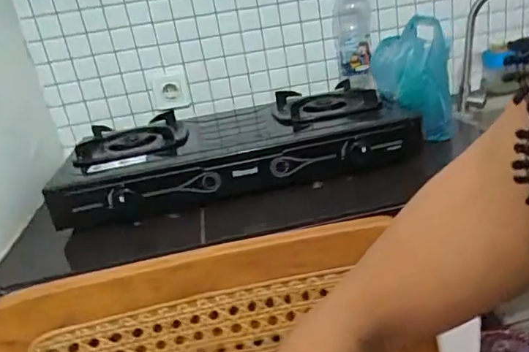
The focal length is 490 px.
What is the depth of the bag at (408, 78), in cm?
97.3
